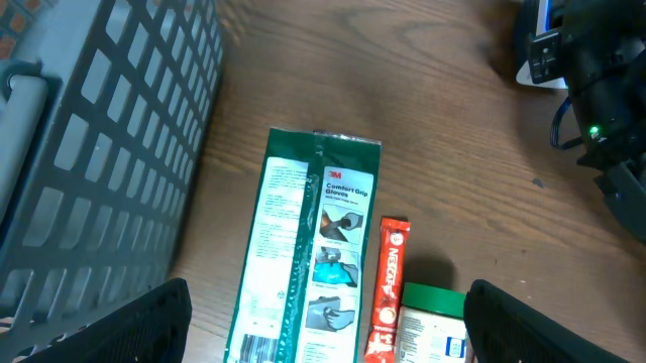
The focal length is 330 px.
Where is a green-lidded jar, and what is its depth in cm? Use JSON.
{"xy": [431, 329], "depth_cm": 30.0}
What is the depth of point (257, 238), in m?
0.365
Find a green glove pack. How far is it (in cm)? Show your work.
Position in the image: (295, 324)
Opposite edges: (248, 244), (364, 258)
Span in the image = √((364 − 248)² + (258 − 244)²) = 117 px
Actual span ≈ 12.9 cm
Distance = focal length × actual span ÷ span in the image = 330 × 12.9 ÷ 117 = 36.4 cm
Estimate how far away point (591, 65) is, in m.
0.274
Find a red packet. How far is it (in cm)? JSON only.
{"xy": [396, 228], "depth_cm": 37.9}
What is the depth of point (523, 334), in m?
0.068
